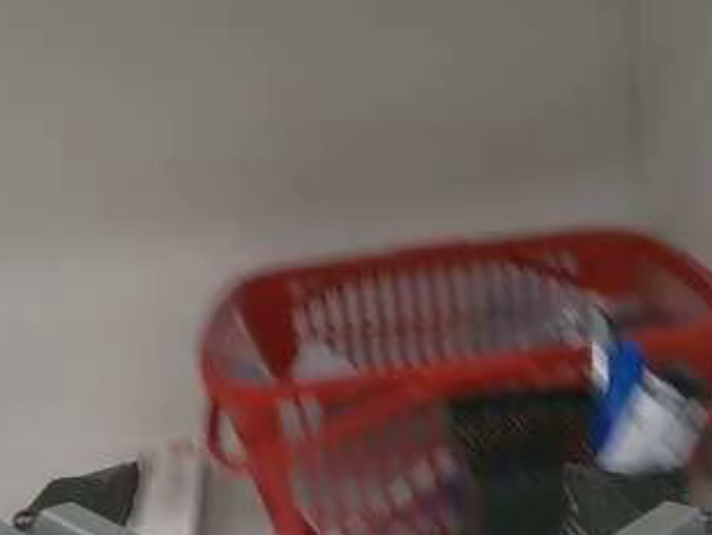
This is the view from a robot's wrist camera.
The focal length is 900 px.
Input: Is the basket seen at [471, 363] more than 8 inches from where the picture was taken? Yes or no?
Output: Yes
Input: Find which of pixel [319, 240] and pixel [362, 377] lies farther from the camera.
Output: Pixel [319, 240]
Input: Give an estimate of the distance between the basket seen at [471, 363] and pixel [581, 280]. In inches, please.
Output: Approx. 7.7 inches
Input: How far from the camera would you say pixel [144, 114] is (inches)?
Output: Approx. 20.9 inches
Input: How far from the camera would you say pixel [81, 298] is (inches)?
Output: Approx. 22.1 inches
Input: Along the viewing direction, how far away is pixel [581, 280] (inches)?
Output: Approx. 21.8 inches
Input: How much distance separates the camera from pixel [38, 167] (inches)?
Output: Approx. 21.1 inches
